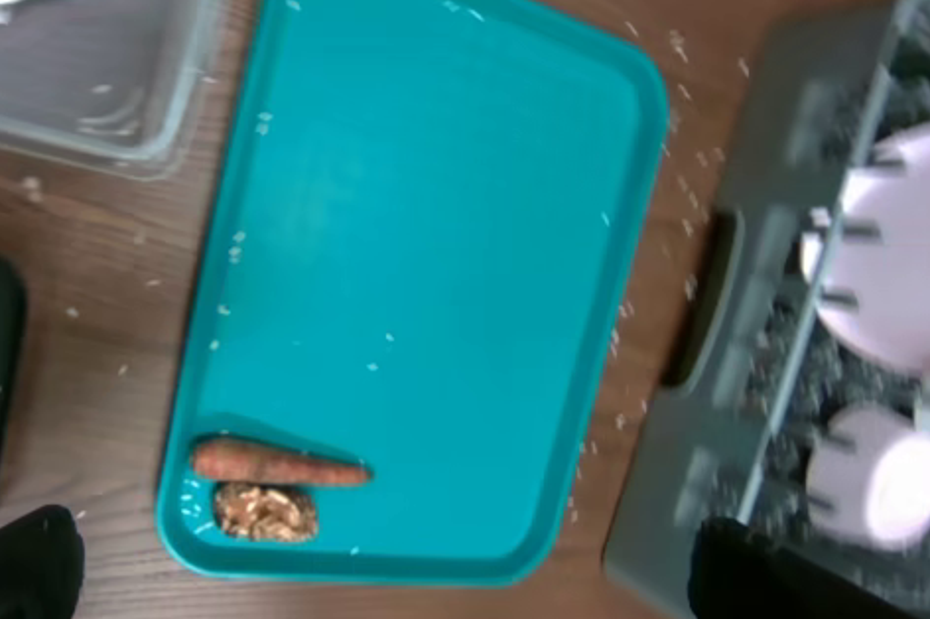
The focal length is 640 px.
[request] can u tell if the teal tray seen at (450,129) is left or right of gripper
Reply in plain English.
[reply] Relative to the gripper, the teal tray seen at (450,129) is on the right.
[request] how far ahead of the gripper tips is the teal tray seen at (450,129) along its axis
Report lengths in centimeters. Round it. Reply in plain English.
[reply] Along the gripper's pointing direction, the teal tray seen at (450,129) lies ahead of the fingertips by 37 centimeters.
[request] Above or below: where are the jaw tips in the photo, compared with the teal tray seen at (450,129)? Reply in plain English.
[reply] In the photo, the jaw tips are below the teal tray seen at (450,129).
